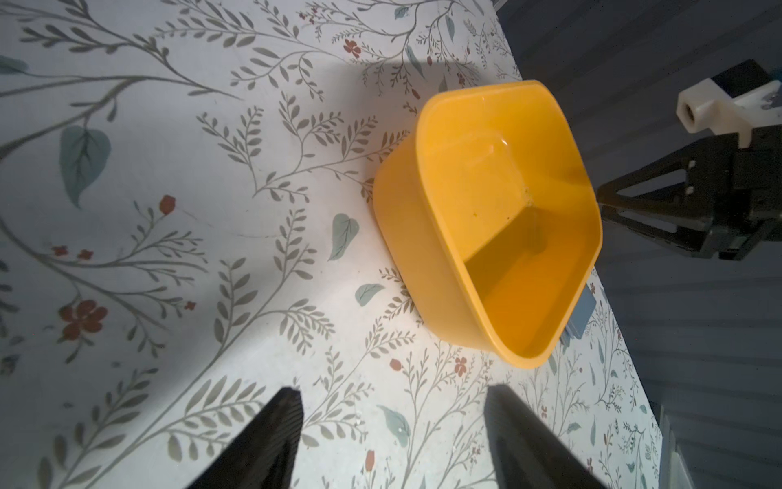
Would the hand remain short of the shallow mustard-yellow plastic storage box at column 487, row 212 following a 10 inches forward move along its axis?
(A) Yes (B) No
B
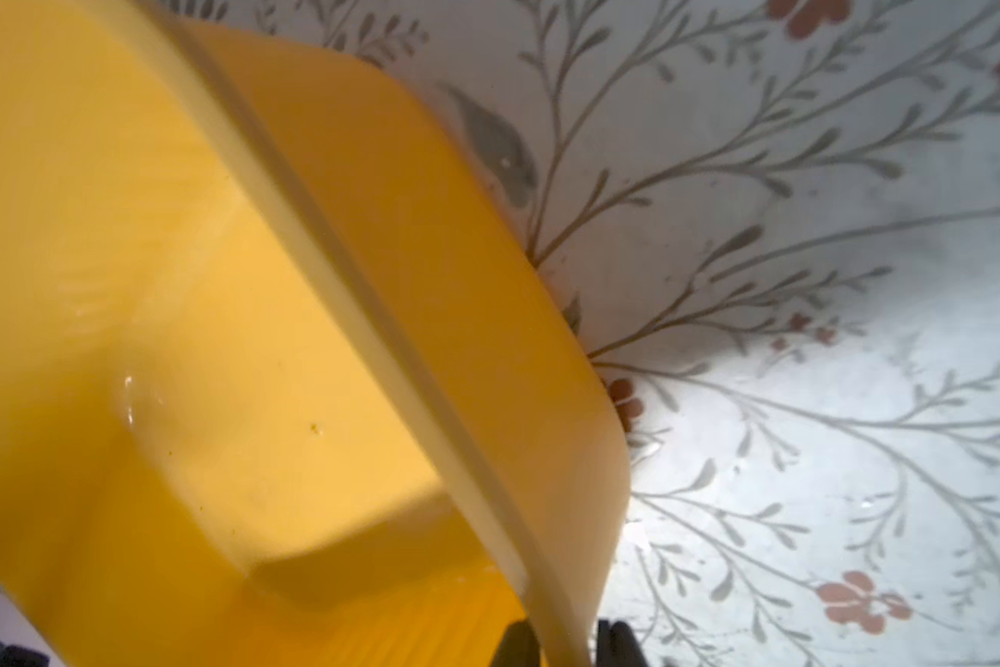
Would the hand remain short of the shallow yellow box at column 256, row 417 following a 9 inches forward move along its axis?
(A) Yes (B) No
B
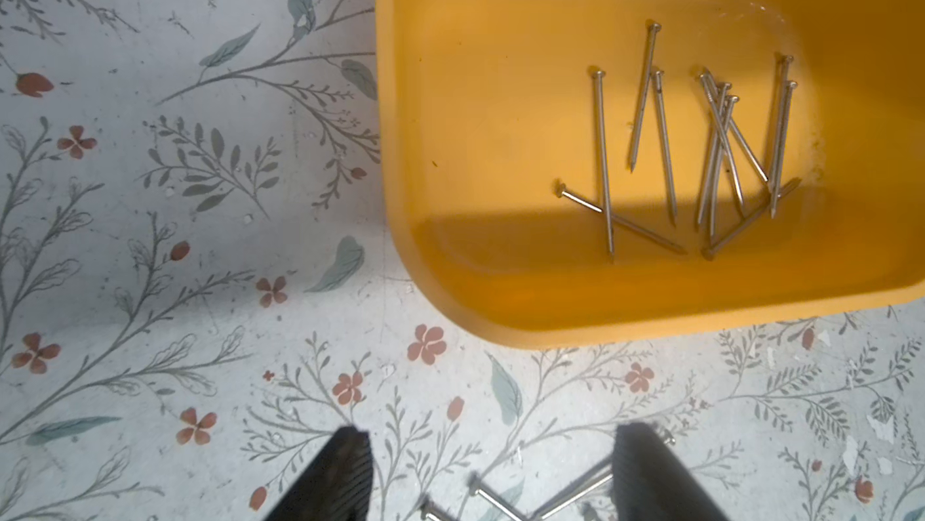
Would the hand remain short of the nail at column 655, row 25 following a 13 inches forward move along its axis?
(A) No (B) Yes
A
